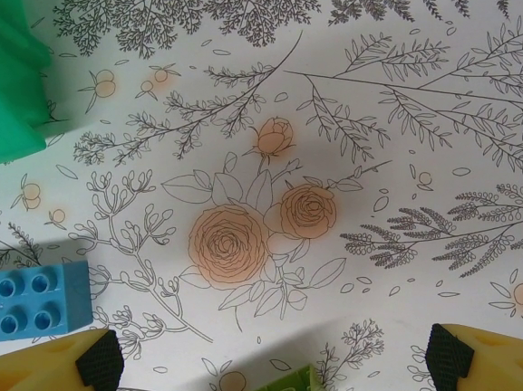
If the image were rotated a full 360 degrees, which side would the blue lego at (38, 301) be on, left or right? Answer: left
Suppose the picture is rotated 360 degrees. Which side of the gripper would the blue lego at (38, 301) then be on, left or right? Answer: left
